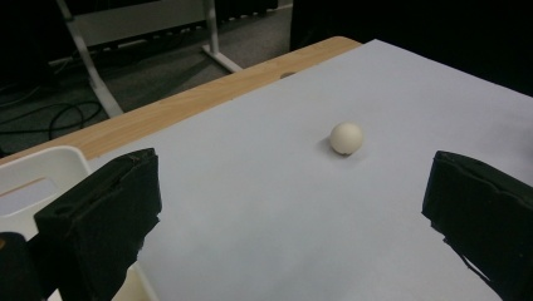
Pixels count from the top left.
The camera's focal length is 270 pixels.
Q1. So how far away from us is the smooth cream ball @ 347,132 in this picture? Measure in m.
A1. The camera sees the smooth cream ball @ 347,132 at a depth of 0.323 metres.

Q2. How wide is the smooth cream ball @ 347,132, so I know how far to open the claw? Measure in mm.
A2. The span of the smooth cream ball @ 347,132 from edge to edge is 38 millimetres.

